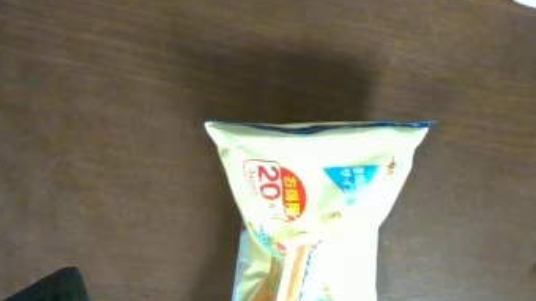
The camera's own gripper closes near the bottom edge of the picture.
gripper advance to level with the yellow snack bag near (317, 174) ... 17.0 cm
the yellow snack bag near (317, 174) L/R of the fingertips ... Left
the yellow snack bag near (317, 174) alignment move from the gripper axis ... Left by 1.5 cm / down by 8.4 cm
